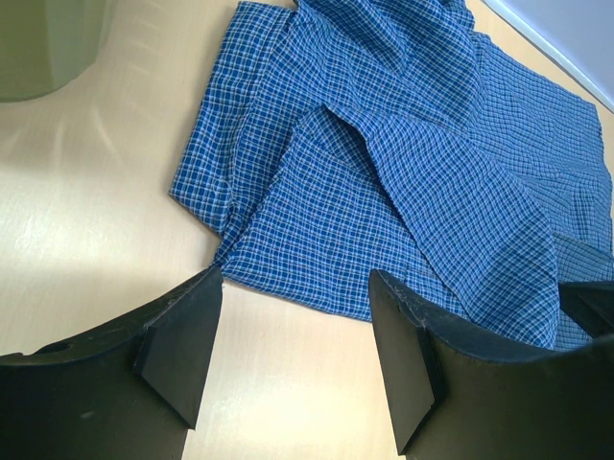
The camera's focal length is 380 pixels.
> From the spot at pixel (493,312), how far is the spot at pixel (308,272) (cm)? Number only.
20.8
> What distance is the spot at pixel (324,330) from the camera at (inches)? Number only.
12.3
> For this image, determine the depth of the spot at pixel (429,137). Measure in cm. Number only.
35.1
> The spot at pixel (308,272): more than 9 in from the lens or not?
Yes.
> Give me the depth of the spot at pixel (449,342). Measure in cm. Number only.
7.4
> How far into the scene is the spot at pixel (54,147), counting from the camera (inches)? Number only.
8.9
